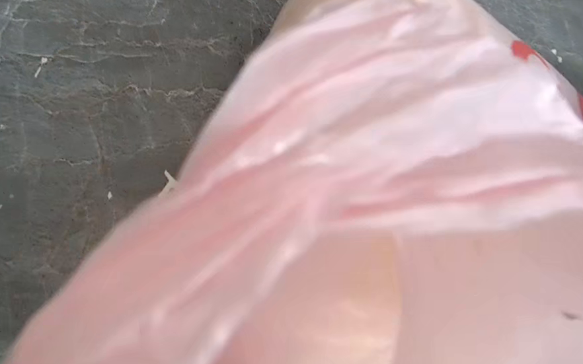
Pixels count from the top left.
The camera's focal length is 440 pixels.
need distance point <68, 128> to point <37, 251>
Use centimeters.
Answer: Straight line: 4.4 cm.
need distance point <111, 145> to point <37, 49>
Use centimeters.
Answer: Straight line: 4.5 cm.
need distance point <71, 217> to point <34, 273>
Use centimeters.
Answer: Straight line: 2.2 cm.
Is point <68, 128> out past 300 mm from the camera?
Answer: No
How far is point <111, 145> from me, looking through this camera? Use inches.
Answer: Depth: 6.5 in.
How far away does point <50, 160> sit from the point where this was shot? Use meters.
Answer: I'd say 0.150 m.
